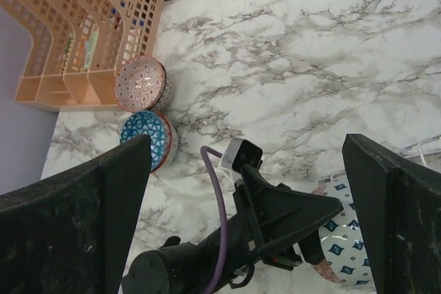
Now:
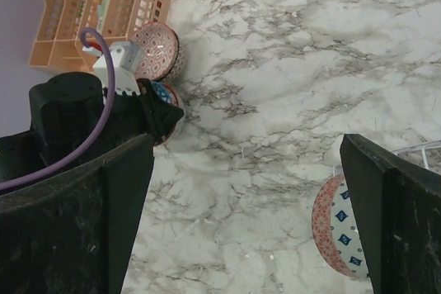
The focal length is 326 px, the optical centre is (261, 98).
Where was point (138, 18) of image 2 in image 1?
[125, 52]
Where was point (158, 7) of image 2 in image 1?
[145, 41]
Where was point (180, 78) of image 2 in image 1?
[168, 107]
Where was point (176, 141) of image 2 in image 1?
[165, 168]
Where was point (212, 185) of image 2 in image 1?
[202, 209]
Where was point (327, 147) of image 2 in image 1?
[310, 164]
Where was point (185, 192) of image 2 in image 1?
[175, 217]
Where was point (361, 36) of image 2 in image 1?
[335, 60]
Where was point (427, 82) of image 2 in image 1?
[396, 98]
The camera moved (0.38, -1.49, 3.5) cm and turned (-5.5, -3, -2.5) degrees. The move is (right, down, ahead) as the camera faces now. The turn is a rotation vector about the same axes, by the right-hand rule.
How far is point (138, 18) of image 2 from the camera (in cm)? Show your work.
Match in image 1: (125, 52)
Lens distortion: small
With the camera's turn undone = (125, 52) rotated by (5.5, 3, 2.5) degrees = (145, 15)
Parallax in x = 145 - 138 = 7 px, too small to triangulate
Depth: about 66.0 cm
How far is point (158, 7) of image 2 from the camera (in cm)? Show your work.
Match in image 1: (145, 41)
Lens distortion: small
With the camera's turn undone = (145, 41) rotated by (5.5, 3, 2.5) degrees = (165, 5)
Parallax in x = 165 - 158 = 7 px, too small to triangulate
Depth: about 70.4 cm
